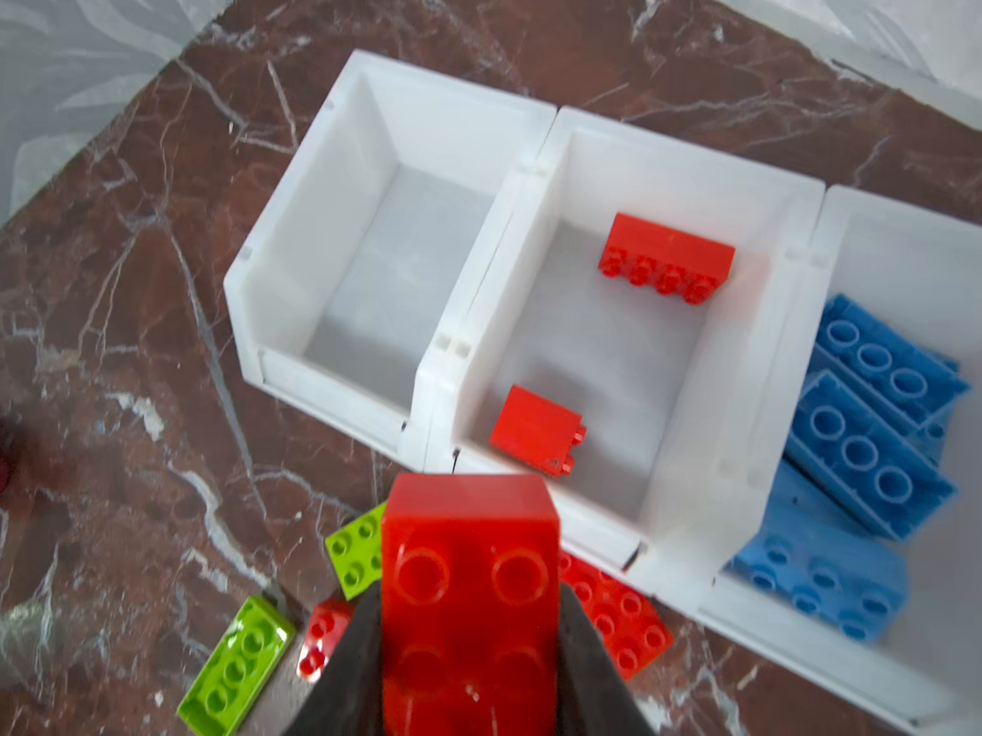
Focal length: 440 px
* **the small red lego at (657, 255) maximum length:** 6.4 centimeters
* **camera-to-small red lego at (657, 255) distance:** 23.6 centimeters
